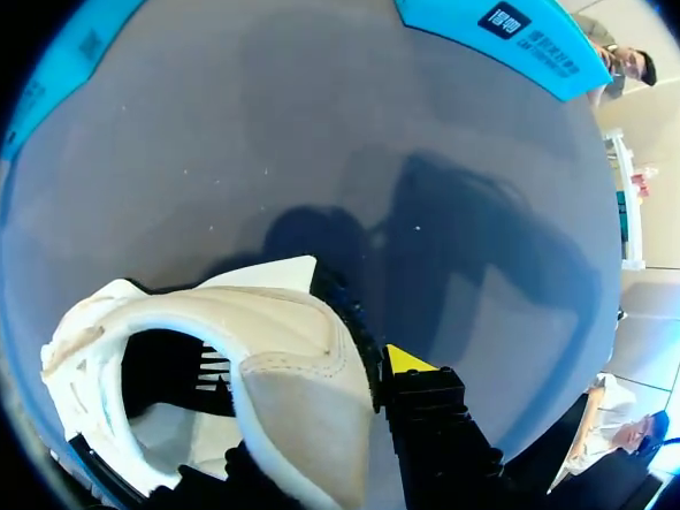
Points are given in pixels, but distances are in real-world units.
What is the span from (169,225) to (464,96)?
0.965ft

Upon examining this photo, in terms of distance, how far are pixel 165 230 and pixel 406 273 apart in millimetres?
185

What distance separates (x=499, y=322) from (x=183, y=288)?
28.0cm

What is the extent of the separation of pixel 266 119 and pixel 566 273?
39.7cm

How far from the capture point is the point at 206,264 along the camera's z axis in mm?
150

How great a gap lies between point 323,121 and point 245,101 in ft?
0.218

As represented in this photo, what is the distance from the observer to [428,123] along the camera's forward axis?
0.181 metres

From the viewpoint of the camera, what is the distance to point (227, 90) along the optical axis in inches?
5.86

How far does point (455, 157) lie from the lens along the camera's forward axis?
0.610 ft

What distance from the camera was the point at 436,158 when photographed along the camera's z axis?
0.182 m

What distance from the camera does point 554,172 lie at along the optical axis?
0.220 meters

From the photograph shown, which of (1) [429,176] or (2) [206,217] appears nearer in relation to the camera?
(2) [206,217]

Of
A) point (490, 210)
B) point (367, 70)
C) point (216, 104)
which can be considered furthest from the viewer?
point (490, 210)

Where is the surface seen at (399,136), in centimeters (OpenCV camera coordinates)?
(4.7, -9.7, 17.6)

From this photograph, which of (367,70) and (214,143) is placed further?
(367,70)

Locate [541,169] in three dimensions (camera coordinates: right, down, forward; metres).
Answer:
(0.250, -0.111, 0.213)

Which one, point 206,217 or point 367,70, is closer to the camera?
point 206,217

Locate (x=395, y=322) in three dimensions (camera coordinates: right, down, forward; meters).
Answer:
(0.041, 0.052, 0.176)

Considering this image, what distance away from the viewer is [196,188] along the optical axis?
0.485 feet

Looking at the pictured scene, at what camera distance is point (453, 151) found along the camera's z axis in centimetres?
18.6

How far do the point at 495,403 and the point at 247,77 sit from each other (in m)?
0.416

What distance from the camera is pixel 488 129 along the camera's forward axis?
195 mm

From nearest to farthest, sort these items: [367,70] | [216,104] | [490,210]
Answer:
[216,104], [367,70], [490,210]
